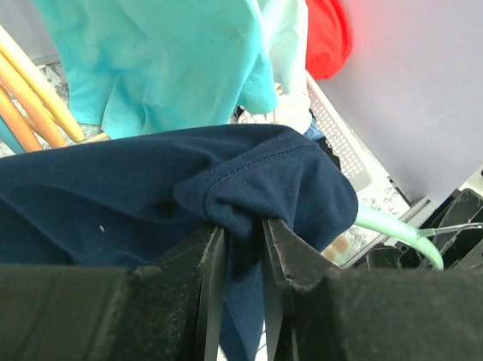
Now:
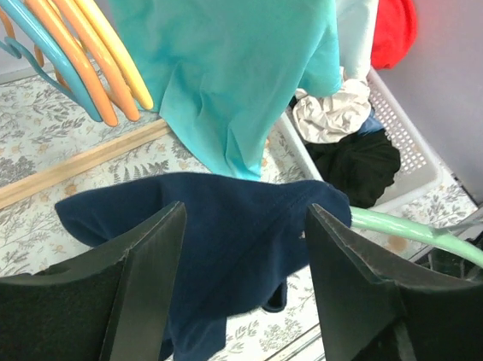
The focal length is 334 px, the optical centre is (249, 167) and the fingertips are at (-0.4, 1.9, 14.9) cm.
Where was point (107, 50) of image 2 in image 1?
[24, 81]
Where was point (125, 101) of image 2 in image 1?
[46, 130]
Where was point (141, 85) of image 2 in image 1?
[64, 112]
